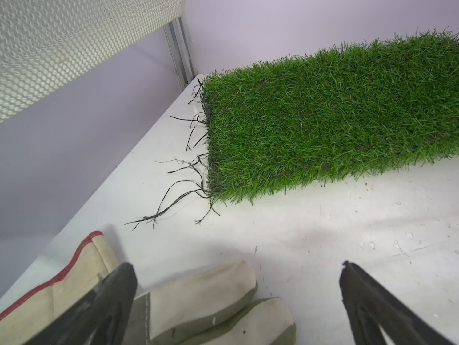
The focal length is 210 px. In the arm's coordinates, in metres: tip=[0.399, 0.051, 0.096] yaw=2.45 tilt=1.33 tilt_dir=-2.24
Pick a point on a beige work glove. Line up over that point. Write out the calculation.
Beige work glove: at (206, 290)
Going straight down, the gripper lands at: (253, 312)
Offset right in the picture ≈ -0.032 m
Offset up in the picture ≈ 0.011 m
Picture right, in the arm's axes = (cos(yaw), sin(yaw)) = (cos(2.45), sin(2.45)) = (-0.770, 0.638)
Picture up, in the arm's axes = (-sin(yaw), cos(yaw)) = (-0.638, -0.770)
Move = offset right × picture right + offset up × picture up = -0.032 × (-0.770, 0.638) + 0.011 × (-0.638, -0.770) = (0.018, -0.029) m
New position = tip + move = (0.399, 0.051) + (0.018, -0.029) = (0.417, 0.022) m
Distance to move = √(0.018² + (-0.029)²) = 0.034 m
Lined up already (within 0.02 m)? 0.034 ≥ 0.02, so no
